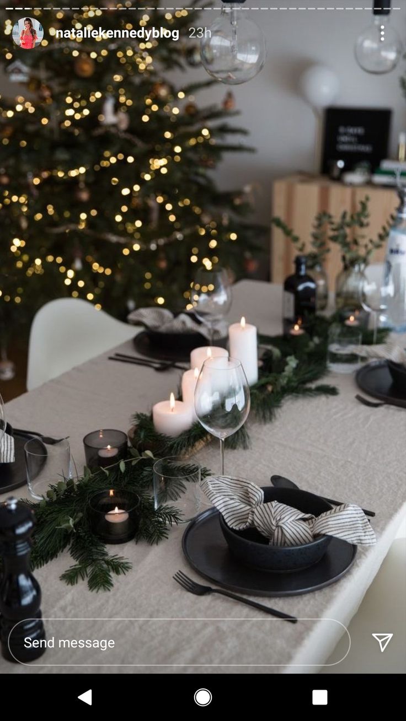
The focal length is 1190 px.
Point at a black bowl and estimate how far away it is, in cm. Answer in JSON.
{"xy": [272, 554], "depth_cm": 182.1}
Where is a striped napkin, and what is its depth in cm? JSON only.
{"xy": [283, 516], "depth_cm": 188.0}
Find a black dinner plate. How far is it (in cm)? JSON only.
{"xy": [251, 579], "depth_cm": 181.8}
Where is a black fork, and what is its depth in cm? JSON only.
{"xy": [209, 590], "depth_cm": 180.4}
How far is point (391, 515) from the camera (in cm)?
200.2
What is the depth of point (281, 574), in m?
1.833
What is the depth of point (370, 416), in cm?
242.1
